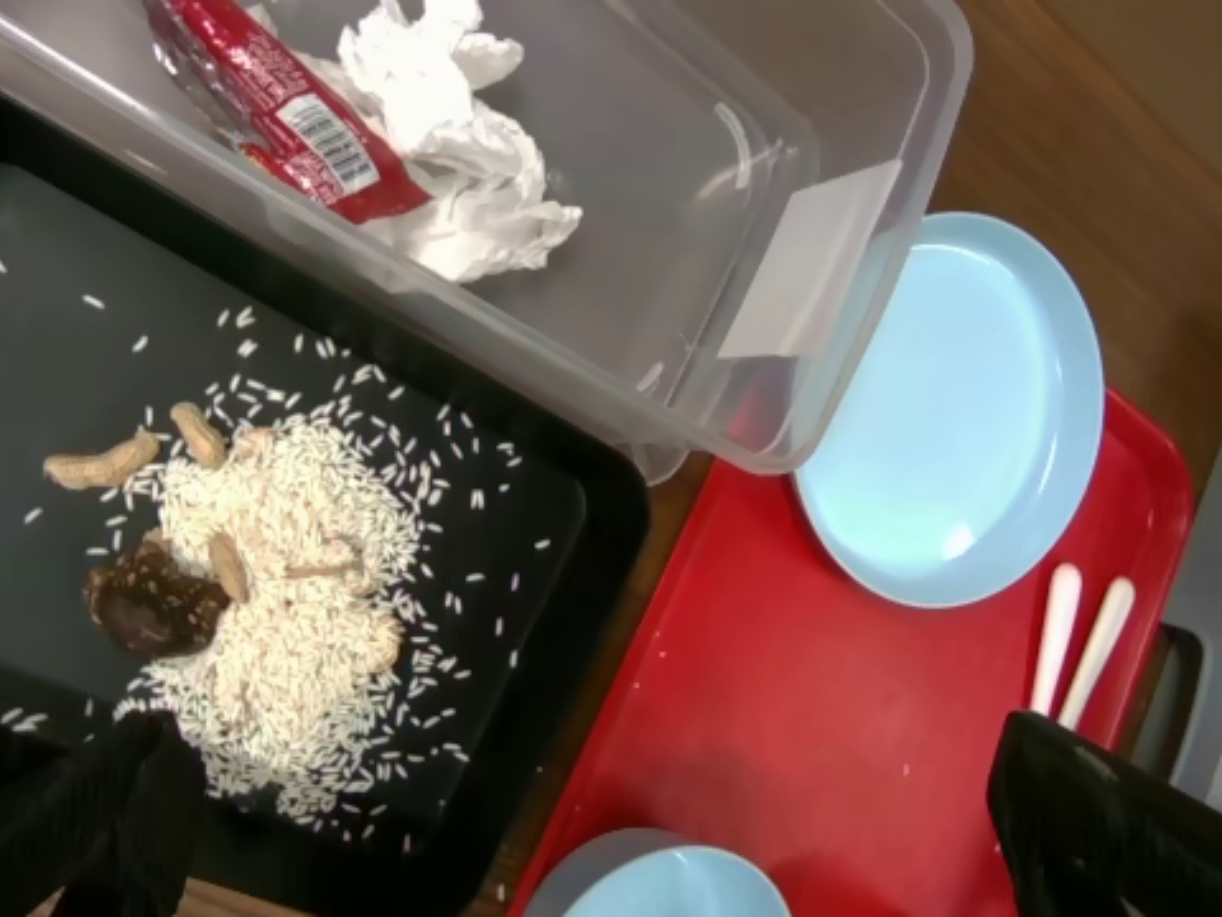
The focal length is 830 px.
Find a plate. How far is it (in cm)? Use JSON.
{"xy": [943, 475], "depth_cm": 41.2}
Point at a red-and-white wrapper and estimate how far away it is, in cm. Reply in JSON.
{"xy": [299, 131], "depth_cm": 24.7}
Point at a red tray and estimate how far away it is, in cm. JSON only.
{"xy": [795, 729], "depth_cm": 38.6}
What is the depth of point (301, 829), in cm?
30.3
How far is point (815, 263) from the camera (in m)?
0.309
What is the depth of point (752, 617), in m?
0.376
